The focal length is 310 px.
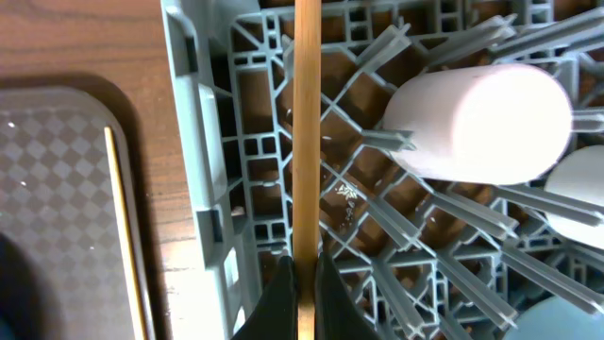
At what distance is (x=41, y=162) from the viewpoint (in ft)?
0.80

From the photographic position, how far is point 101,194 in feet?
0.81

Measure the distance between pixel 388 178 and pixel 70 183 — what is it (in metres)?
0.26

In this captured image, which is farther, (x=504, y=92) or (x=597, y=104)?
(x=597, y=104)

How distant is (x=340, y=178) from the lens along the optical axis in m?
0.23

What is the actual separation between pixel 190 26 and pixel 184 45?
0.01m

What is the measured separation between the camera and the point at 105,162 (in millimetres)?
244

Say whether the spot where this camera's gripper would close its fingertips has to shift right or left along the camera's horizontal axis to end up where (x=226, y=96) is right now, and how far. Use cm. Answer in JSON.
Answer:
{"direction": "left", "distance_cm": 5.2}

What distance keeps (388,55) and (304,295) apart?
0.510ft

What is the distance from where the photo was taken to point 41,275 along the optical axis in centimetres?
25.4

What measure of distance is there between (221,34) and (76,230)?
19.8 centimetres

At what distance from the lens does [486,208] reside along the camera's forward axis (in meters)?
0.19

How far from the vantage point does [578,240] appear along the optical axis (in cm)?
22.4

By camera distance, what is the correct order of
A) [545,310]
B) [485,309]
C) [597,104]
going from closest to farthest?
[485,309], [545,310], [597,104]

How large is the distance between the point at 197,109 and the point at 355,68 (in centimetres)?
13.7

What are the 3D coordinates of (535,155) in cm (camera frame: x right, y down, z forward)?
(11.2, -0.6, 14.4)

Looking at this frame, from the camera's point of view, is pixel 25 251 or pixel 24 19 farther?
pixel 25 251

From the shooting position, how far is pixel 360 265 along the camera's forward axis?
0.25 meters

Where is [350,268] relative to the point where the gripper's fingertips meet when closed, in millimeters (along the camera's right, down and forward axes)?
(41, 45, 151)

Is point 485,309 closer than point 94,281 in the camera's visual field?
Yes

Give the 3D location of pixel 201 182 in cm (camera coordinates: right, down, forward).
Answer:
(-4.8, 0.7, 15.2)

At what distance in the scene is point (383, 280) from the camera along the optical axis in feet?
0.73

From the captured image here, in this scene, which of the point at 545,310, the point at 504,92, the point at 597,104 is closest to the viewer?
the point at 504,92

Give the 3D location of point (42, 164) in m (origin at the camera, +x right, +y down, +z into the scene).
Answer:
(-0.205, -0.003, 0.243)

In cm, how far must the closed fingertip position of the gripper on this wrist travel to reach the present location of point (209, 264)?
7.9

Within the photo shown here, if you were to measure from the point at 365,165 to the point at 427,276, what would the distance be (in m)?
0.10

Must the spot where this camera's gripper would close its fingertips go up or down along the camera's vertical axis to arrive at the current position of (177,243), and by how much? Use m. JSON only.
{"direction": "down", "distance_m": 0.028}
